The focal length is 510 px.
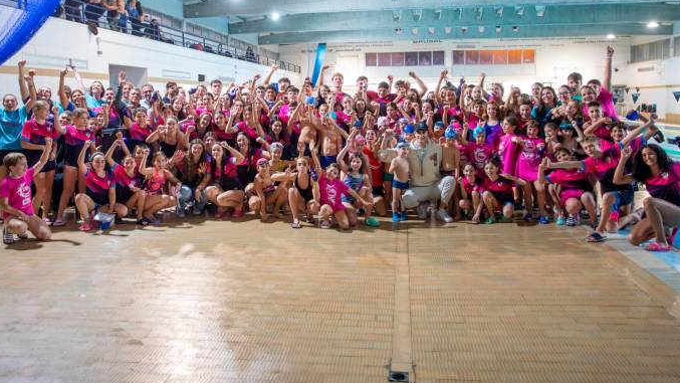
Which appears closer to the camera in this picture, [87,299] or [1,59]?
[87,299]

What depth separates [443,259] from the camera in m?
5.15

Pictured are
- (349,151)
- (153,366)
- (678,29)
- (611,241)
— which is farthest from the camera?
(678,29)

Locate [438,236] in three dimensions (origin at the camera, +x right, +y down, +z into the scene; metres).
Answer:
(1.15, 0.53, 6.08)

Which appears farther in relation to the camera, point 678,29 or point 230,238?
point 678,29

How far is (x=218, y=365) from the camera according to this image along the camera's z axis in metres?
3.01

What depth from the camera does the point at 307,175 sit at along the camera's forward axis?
6844 millimetres

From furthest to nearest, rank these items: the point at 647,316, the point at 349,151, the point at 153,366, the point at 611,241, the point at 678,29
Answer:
the point at 678,29, the point at 349,151, the point at 611,241, the point at 647,316, the point at 153,366

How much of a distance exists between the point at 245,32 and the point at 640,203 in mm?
22857

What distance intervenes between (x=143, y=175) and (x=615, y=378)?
6.08 metres

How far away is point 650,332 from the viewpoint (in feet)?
11.2

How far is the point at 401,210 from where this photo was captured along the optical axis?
23.1ft

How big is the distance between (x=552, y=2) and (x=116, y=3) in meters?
13.3

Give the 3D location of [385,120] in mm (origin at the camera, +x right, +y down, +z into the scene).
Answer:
(664, -1052, 7585)

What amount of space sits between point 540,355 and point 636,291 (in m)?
1.58

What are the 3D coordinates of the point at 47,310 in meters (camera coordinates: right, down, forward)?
(-2.20, 0.89, 3.83)

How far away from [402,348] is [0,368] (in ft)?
7.76

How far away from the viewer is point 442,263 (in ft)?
16.4

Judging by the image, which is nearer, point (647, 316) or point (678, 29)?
point (647, 316)

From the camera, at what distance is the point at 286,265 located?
494 cm

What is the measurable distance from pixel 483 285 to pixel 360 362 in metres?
1.72

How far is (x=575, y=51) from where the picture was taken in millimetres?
31333

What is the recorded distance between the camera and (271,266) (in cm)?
492
